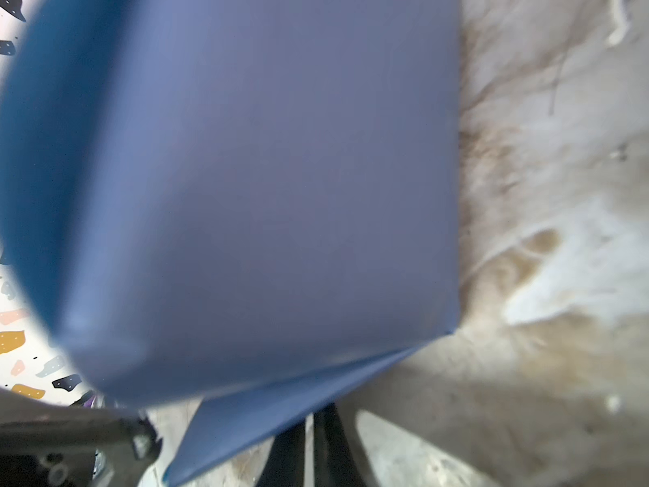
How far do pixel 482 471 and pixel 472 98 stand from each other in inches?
3.51

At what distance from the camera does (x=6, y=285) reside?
1.492 ft

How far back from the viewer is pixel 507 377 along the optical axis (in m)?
0.064

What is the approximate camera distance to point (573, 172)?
62 millimetres

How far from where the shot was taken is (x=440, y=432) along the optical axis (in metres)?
0.071

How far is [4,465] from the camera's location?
8.7 centimetres

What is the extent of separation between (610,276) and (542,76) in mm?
47

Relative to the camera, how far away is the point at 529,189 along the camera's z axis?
67mm

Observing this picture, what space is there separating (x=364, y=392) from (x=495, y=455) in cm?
3.7

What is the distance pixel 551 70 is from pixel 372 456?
10.8 centimetres

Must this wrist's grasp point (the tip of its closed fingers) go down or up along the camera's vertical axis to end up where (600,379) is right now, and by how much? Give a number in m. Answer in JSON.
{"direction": "up", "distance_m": 0.026}

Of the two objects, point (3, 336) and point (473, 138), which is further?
point (3, 336)

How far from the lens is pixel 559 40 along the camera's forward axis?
0.223 feet

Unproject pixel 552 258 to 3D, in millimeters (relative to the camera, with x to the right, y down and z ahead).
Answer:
(49, 3, 62)

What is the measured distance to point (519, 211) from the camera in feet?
0.222

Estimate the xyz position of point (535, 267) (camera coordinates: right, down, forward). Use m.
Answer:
(0.047, 0.005, 0.064)

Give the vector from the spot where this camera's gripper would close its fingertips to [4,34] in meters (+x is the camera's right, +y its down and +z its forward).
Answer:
(-0.528, -0.377, 0.327)

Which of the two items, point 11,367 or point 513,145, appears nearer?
point 513,145

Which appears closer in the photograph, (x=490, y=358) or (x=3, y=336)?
(x=490, y=358)

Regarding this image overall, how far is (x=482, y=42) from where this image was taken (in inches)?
3.20

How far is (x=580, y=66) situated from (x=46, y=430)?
0.560 feet

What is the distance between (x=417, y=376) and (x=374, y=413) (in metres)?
0.019

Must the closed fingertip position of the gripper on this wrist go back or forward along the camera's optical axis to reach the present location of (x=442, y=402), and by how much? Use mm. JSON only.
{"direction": "back", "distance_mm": 22}

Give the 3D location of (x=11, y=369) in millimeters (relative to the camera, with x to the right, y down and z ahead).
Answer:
(-578, 216, 471)

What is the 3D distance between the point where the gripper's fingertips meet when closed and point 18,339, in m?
0.685
